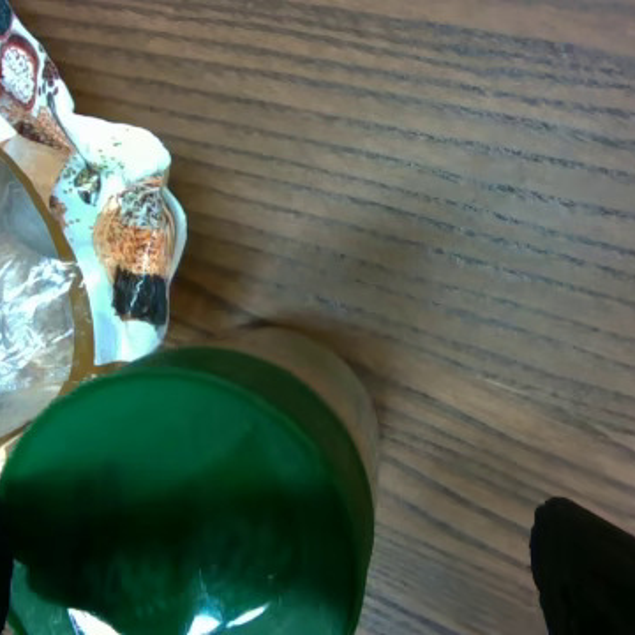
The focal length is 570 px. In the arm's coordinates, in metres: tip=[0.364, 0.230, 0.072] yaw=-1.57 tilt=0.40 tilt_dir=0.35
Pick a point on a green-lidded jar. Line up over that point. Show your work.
Green-lidded jar: at (191, 473)
Where the gripper would land: (284, 525)
Gap right in the image ≈ -0.013 m
Gap up in the image ≈ 0.012 m
Image right, in the arm's axes = (cos(yaw), sin(yaw)) = (cos(-1.57), sin(-1.57)) = (0.001, -1.000)
Image up, in the arm's axes = (-sin(yaw), cos(yaw)) = (1.000, 0.001)
Move = gap right · image right + gap up · image up = -0.013 · (0.001, -1.000) + 0.012 · (1.000, 0.001) = (0.012, 0.013) m
New position = tip + move = (0.364, 0.230) + (0.012, 0.013) = (0.376, 0.243) m
Distance to move = √(0.012² + 0.013²) = 0.018 m
Already lined up (within 0.02 m)? 0.018 < 0.02, so yes
